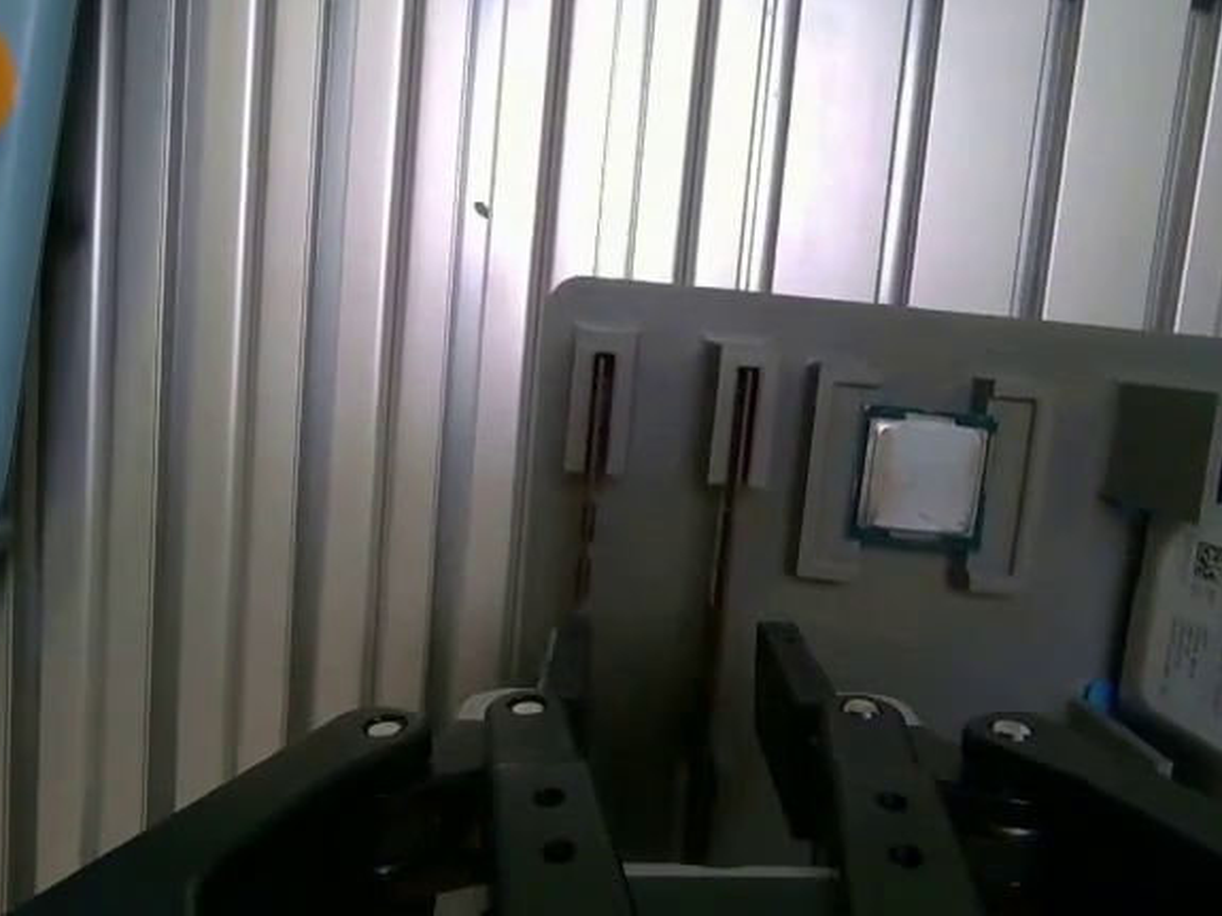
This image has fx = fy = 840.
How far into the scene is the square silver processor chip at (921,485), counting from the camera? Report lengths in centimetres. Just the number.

22.2

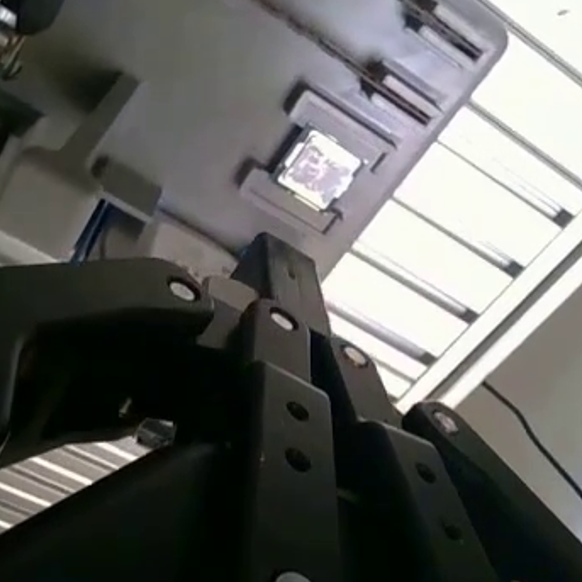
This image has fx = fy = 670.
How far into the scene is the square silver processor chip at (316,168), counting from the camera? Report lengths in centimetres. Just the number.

34.2

